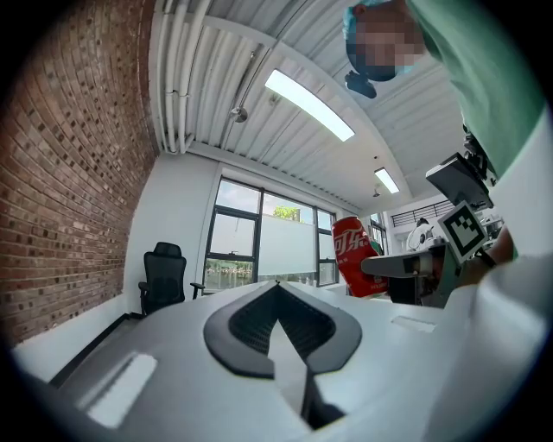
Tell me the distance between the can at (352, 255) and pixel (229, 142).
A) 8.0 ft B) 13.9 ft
A
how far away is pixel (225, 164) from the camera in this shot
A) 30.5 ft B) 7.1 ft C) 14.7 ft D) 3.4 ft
B
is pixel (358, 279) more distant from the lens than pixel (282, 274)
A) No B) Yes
A
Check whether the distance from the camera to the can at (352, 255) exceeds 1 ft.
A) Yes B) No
B
